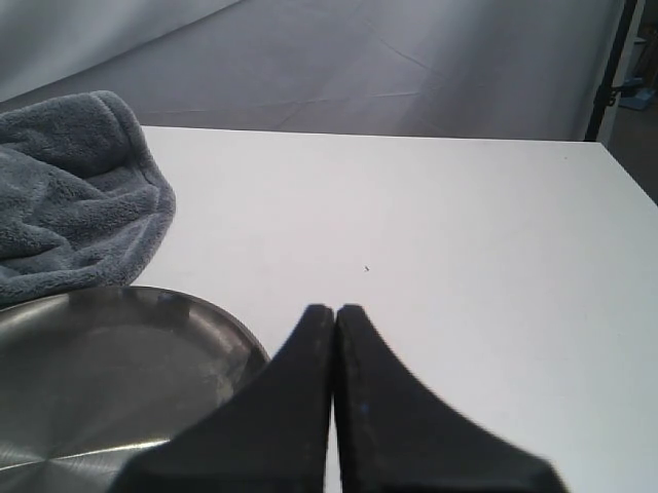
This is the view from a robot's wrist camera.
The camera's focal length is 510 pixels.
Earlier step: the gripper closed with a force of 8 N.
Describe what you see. A white table holds a crumpled grey cloth and a shiny dark metal dish on the left, with the dark tips of my gripper in front and a grey partition behind.
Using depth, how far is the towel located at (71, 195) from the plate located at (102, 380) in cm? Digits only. 20.4
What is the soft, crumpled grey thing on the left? A towel or cloth
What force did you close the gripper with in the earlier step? I closed the gripper with a force of 8 N.
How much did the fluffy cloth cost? I can't tell its price from the photo.
